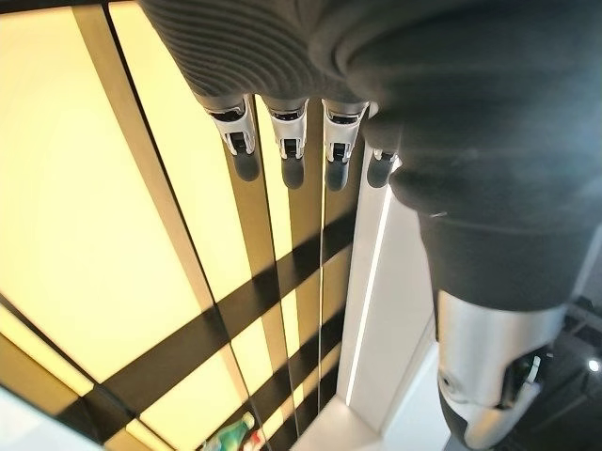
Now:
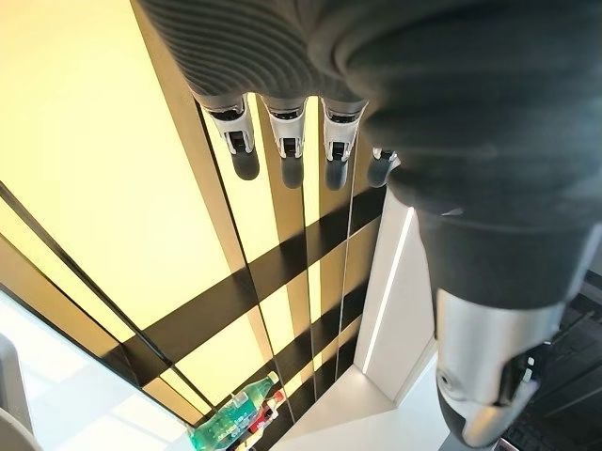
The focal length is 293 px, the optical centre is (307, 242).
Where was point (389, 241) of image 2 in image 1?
[362, 267]
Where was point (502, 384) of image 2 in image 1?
on the gripper
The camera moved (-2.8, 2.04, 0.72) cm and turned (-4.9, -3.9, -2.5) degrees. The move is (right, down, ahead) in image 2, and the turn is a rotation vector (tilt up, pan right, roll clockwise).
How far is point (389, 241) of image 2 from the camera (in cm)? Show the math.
Match in image 1: (362, 267)
Lens distortion: small
Corrected for the turn = (362, 267) rotated by (4.9, 3.9, 2.5) degrees = (382, 245)
Parallax in x = 382 − 389 = -7 px, too small to triangulate
Depth by eye ≈ 118.3 cm
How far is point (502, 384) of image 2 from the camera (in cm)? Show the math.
Match in image 1: it moves with the camera, so can't triangulate
Depth by eye ≈ 9.9 cm
